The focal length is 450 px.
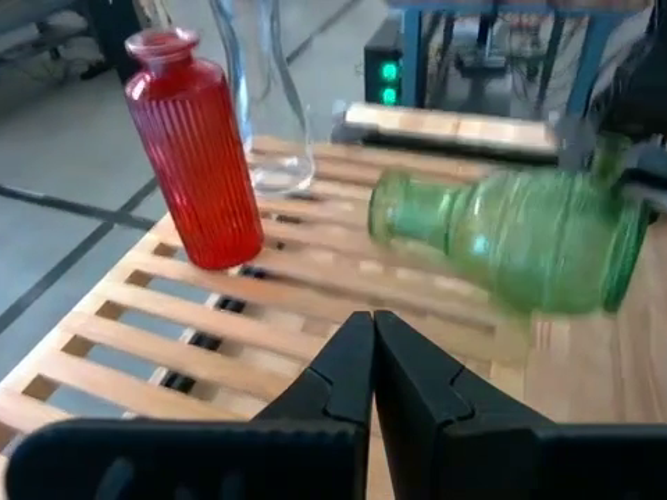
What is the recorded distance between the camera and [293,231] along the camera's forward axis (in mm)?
303

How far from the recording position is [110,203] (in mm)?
2126

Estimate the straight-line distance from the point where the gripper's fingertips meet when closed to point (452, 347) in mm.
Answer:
134

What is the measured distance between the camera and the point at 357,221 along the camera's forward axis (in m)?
0.307

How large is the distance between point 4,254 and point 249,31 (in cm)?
211.6

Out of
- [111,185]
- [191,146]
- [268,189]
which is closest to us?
[191,146]

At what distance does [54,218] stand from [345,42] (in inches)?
93.63

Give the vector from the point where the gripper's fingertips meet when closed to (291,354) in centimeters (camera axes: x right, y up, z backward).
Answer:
(-3.2, -3.4, -12.3)

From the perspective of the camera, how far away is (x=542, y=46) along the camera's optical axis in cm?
248.0

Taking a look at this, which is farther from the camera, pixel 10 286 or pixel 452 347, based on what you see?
pixel 10 286

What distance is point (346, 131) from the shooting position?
69.9 centimetres

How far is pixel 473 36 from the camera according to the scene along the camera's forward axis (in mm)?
2598

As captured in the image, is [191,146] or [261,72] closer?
[191,146]

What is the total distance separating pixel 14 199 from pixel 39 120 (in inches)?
34.70

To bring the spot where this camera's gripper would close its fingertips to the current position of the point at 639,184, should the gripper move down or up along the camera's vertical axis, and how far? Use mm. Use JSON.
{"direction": "up", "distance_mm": 54}

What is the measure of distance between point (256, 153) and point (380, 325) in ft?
0.870

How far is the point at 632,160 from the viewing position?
0.740 feet

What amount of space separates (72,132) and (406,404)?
10.246 ft

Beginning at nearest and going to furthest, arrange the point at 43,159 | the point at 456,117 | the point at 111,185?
the point at 456,117 < the point at 111,185 < the point at 43,159

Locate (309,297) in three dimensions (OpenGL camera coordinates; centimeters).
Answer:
(-1.4, -2.8, -25.9)

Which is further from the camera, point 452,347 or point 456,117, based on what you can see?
point 456,117

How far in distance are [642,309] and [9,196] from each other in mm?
2644

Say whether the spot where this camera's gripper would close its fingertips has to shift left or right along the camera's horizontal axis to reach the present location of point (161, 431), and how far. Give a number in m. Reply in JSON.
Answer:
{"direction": "left", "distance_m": 0.024}

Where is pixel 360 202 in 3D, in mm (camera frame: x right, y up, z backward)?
(20, 34, -324)

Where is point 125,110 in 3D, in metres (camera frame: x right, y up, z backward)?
(-1.316, 0.885, -2.849)

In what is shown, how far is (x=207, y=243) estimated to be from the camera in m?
0.270

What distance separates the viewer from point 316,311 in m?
0.252
